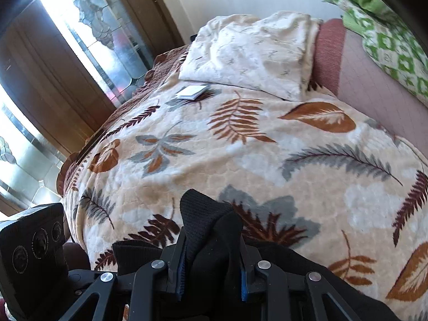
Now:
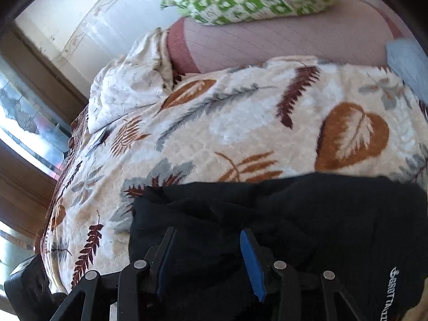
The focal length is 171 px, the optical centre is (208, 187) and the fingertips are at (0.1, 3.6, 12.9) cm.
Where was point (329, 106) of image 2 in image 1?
[420, 239]
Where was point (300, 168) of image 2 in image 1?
[380, 286]
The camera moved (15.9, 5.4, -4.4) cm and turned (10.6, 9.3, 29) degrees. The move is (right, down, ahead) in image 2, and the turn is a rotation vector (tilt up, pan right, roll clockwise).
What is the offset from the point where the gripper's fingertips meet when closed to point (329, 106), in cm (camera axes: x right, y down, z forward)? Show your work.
Match in image 1: (420, 239)
Lens distortion: too large to triangulate
Depth by eye ~ 19.1 cm
Right of the camera ~ 18.5 cm
Down from the camera ~ -12.3 cm
Offset = (right, down, depth) - fingertips = (18.5, -12.3, 19.1) - (0.1, 3.6, 12.9) = (18.4, -15.9, 6.2) cm
Between the fingers? no
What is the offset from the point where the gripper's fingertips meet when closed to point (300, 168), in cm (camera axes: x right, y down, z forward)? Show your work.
Match in image 1: (380, 286)
Lens distortion: too large to triangulate
Depth by eye ~ 17.5 cm
Right of the camera ~ 10.5 cm
Down from the camera ~ -2.1 cm
Offset = (right, down, depth) - fingertips = (10.5, -2.1, 17.5) - (0.1, 3.6, 12.9) = (10.4, -5.7, 4.6) cm
Between the fingers? no
